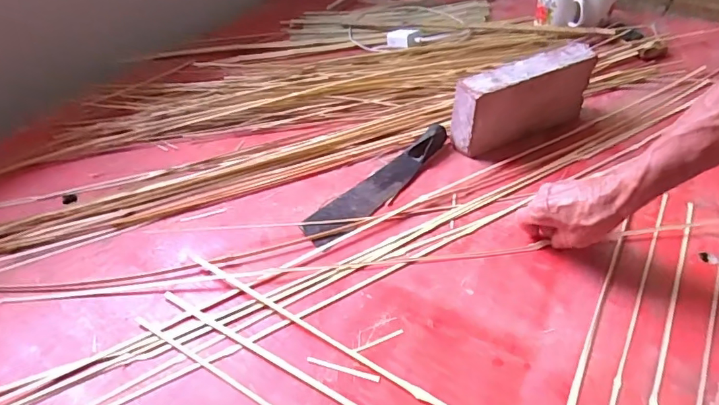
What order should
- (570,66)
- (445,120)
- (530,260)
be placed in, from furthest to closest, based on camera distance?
(445,120) > (570,66) > (530,260)

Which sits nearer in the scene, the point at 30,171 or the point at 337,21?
the point at 30,171

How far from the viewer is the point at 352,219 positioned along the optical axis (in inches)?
24.88

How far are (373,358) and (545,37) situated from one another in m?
0.76

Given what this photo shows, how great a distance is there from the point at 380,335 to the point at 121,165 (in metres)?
0.47

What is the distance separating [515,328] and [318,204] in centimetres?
29.5

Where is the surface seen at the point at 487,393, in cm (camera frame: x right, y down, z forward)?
(12.6, 18.7, 47.1)

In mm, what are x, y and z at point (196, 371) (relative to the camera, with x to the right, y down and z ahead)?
(-166, 172, 489)

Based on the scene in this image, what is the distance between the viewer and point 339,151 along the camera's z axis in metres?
0.74

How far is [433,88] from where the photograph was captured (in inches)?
33.03

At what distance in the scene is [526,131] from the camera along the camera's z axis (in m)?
0.74

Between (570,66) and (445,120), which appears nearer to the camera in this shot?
(570,66)

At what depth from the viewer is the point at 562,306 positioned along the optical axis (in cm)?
54.2

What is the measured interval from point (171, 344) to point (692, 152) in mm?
542

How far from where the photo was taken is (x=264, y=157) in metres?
0.73

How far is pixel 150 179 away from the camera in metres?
0.70

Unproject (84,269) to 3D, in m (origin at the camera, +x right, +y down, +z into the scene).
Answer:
(-0.337, 0.082, 0.587)

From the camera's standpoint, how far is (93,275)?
1.909 ft

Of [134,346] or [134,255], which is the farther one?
[134,255]

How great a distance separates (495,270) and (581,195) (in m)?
0.13

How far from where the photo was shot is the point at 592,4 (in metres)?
0.95

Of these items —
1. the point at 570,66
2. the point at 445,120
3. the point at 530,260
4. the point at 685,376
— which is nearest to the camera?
the point at 685,376

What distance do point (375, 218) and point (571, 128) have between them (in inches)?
14.40
